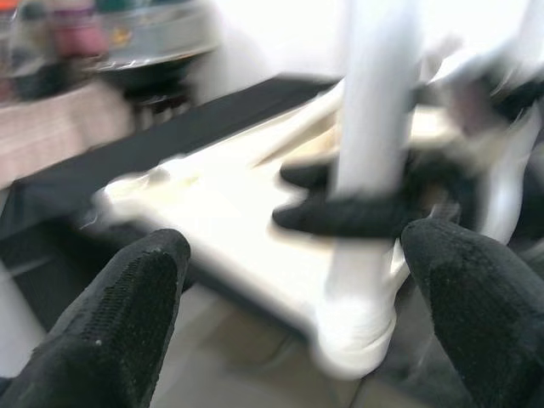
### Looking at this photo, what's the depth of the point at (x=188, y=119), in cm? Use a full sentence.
The estimated depth of the point at (x=188, y=119) from the camera is 84.3 centimetres.

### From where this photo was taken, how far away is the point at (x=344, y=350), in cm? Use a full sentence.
The z-distance from the camera to the point at (x=344, y=350) is 26.6 centimetres.

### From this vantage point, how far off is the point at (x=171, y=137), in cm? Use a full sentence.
In this image, the depth of the point at (x=171, y=137) is roughly 78.3 centimetres.

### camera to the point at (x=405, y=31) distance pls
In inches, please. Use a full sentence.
Seen from the camera, the point at (x=405, y=31) lies at a depth of 5.8 inches.

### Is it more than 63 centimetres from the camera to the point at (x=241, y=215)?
no

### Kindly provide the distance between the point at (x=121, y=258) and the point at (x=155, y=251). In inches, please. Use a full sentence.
The vector from the point at (x=121, y=258) to the point at (x=155, y=251) has a length of 0.3 inches.

